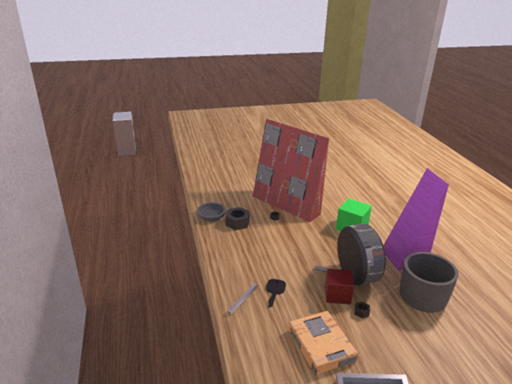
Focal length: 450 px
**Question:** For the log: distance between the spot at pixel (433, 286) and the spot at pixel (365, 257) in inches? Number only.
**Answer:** 3.6

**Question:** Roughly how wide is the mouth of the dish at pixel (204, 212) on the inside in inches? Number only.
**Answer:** 1.7

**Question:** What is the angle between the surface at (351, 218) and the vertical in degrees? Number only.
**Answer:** 0

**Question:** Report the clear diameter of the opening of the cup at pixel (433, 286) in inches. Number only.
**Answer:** 2.4

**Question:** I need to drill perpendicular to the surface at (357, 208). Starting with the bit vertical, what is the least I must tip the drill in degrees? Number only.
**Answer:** 0

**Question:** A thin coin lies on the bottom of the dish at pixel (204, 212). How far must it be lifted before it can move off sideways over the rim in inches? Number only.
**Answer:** 0.4

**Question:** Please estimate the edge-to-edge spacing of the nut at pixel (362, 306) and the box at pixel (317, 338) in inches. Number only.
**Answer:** 1.6

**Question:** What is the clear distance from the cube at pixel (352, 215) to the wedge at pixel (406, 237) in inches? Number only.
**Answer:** 1.7

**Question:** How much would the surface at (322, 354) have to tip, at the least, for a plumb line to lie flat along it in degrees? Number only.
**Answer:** 90

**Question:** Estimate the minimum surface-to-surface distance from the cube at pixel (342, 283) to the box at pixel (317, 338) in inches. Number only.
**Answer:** 1.2

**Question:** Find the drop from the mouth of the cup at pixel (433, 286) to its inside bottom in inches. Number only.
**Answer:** 1.8

